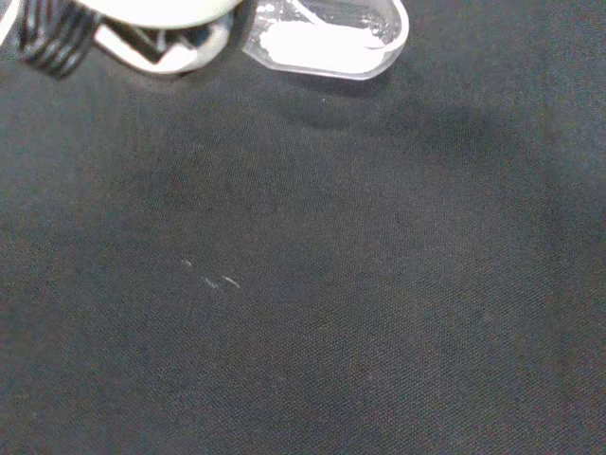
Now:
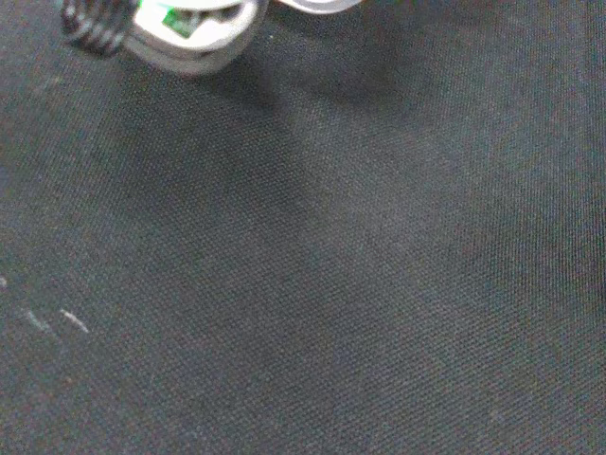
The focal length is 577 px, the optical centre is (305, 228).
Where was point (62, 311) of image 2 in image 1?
[224, 277]
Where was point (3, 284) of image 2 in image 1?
[189, 264]
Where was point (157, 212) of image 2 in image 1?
[268, 215]
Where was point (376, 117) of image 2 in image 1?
[398, 140]
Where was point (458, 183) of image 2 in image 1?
[456, 176]
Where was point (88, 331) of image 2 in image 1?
[239, 286]
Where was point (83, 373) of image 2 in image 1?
[240, 309]
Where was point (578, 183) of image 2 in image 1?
[540, 167]
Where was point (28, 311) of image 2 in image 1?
[205, 278]
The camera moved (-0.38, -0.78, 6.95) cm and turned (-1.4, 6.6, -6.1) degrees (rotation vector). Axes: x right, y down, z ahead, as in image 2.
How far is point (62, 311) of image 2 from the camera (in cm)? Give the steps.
Match in image 1: (224, 277)
Lens distortion: small
Without the rotation = (224, 277) rotated by (1.4, -6.6, 6.1) degrees = (151, 251)
Parallax in x = 151 - 62 = 89 px
Pixels from centre = 151 - 305 = -154 px
Depth = (focal length * move right - pixels from centre * move ahead) / parallax = (577 * (-0.38) - (-154) * 6.95) / 89 = (-219.26 - (-1070.3)) / 89 = 851.04 / 89 = 9.6 cm
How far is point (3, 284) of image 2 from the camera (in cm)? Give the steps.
Match in image 1: (189, 264)
Lens distortion: small
Without the rotation = (189, 264) rotated by (1.4, -6.6, 6.1) degrees = (116, 234)
Parallax in x = 116 - 3 = 113 px
Pixels from centre = 116 - 305 = -189 px
Depth = (focal length * move right - pixels from centre * move ahead) / parallax = (577 * (-0.38) - (-189) * 6.95) / 113 = (-219.26 - (-1313.55)) / 113 = 1094.29 / 113 = 9.7 cm
